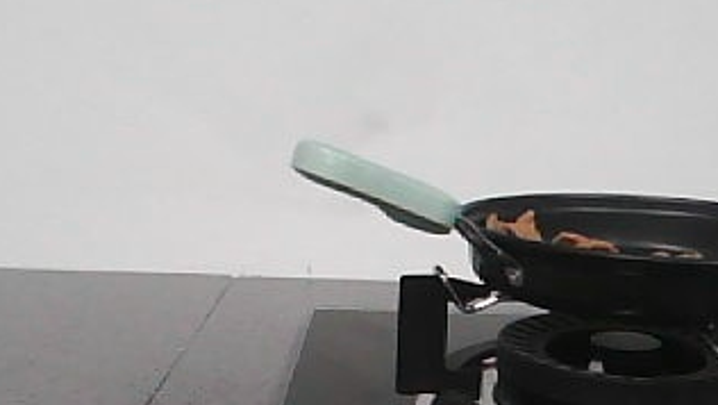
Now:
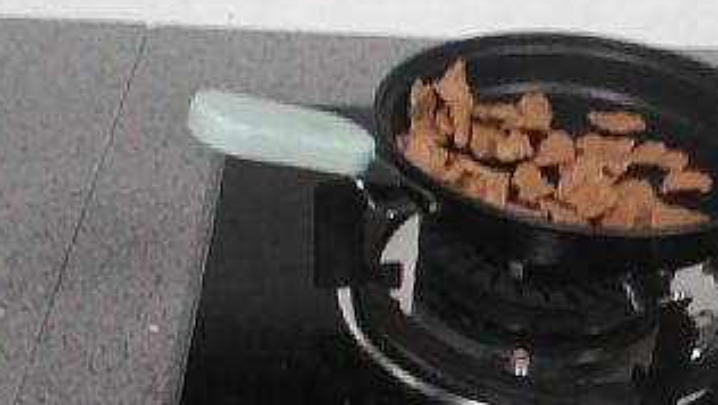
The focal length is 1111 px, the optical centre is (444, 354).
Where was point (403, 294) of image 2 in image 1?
[483, 402]
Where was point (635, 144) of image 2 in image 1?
hidden
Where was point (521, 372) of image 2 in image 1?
out of view
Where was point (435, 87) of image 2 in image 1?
[508, 227]
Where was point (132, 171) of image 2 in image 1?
[216, 351]
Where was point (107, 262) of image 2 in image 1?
[189, 401]
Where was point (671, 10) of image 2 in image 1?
hidden
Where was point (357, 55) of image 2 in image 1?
hidden
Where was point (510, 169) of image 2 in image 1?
hidden
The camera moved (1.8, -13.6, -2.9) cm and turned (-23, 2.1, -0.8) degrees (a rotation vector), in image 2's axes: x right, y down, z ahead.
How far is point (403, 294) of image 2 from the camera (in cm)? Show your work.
Same point in image 1: (483, 402)
Lens distortion: small
With the camera's turn undone = (483, 402) rotated by (23, -2.1, 0.8) degrees = (446, -62)
Disparity in y = -62 - 294 = -356 px
Pixels from centre = -62 - 354 = -416 px
Depth = (focal length * move down - pixels from centre * move ahead) / disparity = (1111 * (-13.6) - (-416) * (-2.9)) / (-356) = (-15109.6 - 1206.4) / (-356) = -16316 / (-356) = 45.8 cm
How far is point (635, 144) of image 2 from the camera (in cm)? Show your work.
Same point in image 1: hidden, so can't triangulate
Depth ~ 46.2 cm
